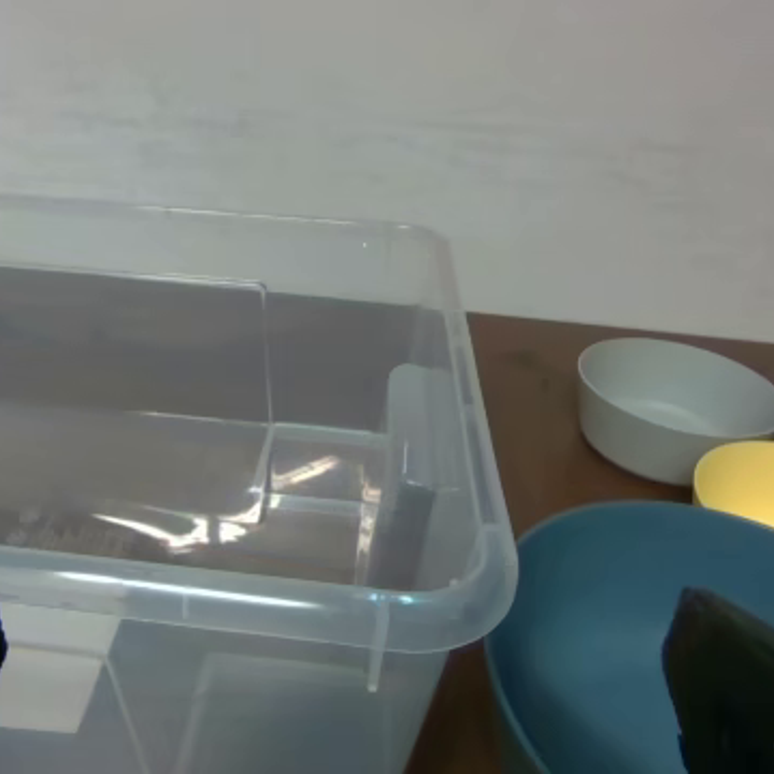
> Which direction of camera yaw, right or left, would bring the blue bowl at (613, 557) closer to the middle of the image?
right
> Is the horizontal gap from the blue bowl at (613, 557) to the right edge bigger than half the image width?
no
